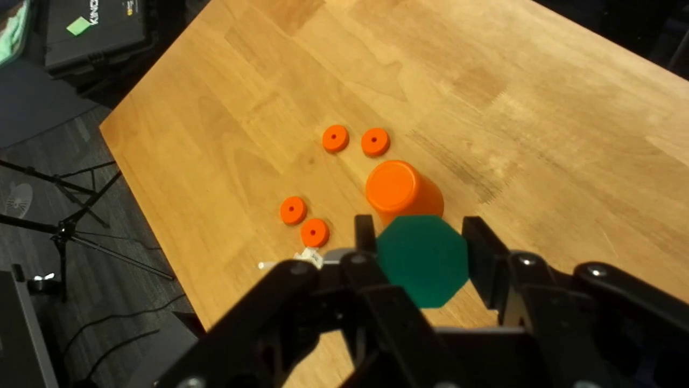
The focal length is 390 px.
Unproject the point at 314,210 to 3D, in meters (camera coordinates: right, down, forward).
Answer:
(-0.042, 0.020, 0.522)

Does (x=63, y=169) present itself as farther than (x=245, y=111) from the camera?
Yes

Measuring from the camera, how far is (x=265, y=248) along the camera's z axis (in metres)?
0.537

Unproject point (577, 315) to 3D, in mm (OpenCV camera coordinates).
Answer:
(54, 28, 93)

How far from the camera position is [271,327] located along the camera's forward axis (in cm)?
9.5

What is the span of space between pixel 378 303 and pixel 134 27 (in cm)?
185.5

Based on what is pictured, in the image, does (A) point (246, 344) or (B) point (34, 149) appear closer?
(A) point (246, 344)

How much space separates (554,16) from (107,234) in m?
1.872

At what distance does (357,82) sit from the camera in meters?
0.552

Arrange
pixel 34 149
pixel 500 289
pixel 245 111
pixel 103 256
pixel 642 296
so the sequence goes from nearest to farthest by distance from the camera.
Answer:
pixel 642 296
pixel 500 289
pixel 245 111
pixel 103 256
pixel 34 149

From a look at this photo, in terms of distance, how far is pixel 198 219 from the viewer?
59.9 cm

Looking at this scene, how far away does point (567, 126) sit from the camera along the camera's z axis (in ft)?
1.399

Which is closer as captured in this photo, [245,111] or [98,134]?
[245,111]

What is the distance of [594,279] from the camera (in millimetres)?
114

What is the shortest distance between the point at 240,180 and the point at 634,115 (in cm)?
49.0

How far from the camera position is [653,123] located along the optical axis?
0.395 meters

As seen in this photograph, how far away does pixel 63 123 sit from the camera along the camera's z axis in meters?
2.139

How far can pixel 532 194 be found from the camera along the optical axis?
0.422 metres

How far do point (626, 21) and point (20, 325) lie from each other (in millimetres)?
2045

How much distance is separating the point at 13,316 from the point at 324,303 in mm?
1910

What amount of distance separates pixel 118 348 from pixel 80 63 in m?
1.135

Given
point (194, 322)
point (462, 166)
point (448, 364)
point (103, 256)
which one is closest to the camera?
point (448, 364)

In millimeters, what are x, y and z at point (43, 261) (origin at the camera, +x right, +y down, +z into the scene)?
(-1401, 304, 1832)
